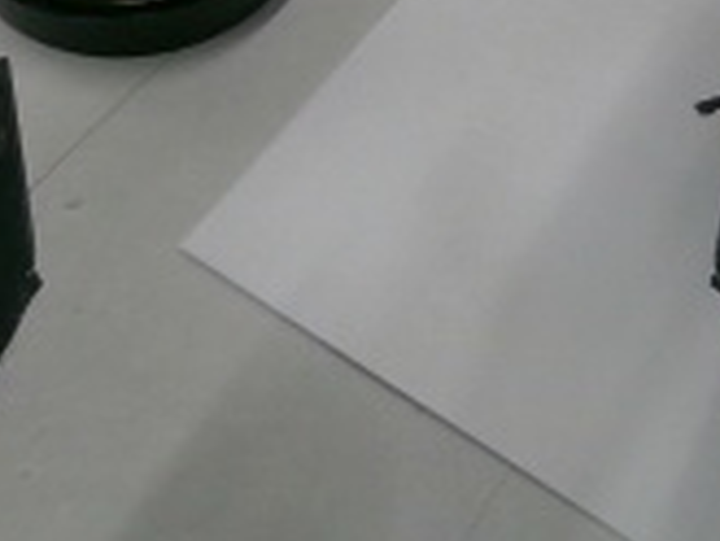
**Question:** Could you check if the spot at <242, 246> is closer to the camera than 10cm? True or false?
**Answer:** false

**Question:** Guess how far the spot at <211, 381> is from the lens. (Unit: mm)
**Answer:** The camera is 147mm from the spot at <211, 381>.

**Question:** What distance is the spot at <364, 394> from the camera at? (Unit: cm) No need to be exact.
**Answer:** It's 15cm away.

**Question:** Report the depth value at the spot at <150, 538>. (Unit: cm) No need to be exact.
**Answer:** The camera is 14cm from the spot at <150, 538>.

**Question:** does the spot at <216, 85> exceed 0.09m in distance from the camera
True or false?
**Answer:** true

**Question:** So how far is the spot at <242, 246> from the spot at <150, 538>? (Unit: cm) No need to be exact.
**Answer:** approx 5cm

